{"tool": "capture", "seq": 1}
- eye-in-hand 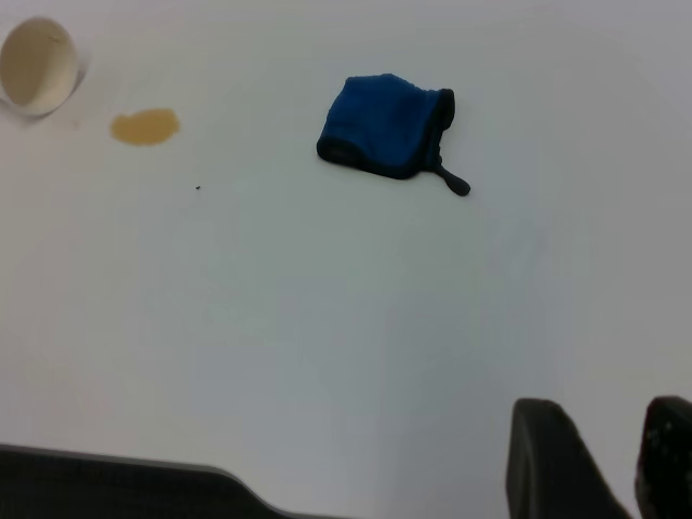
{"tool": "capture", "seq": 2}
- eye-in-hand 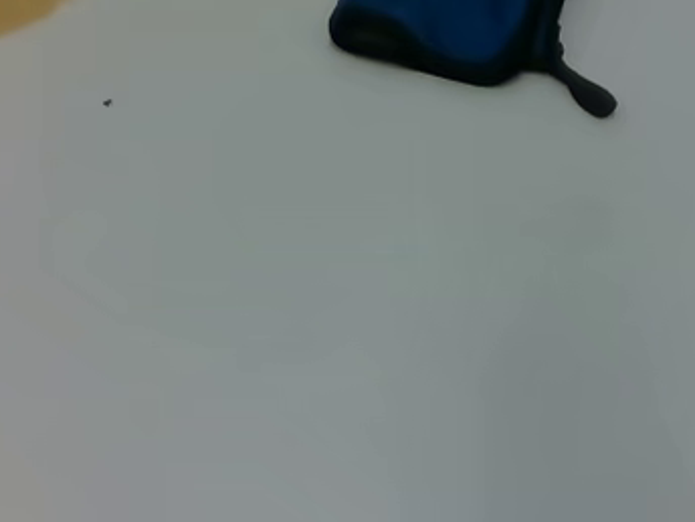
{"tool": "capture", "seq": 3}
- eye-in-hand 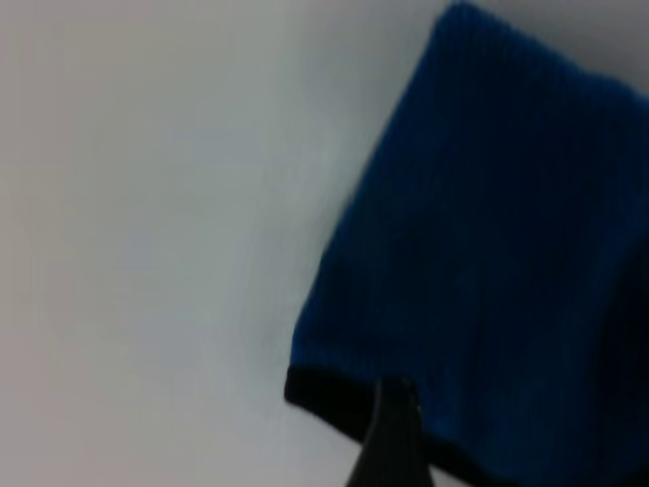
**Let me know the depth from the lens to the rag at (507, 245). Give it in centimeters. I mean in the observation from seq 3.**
about 17.0 cm

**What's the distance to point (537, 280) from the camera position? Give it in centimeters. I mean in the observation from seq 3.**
about 17.1 cm

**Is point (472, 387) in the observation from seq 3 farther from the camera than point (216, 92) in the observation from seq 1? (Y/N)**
N

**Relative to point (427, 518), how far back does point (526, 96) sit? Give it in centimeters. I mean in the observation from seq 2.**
about 11.5 cm

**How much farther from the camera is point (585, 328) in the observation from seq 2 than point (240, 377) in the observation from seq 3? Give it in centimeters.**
33.6 cm

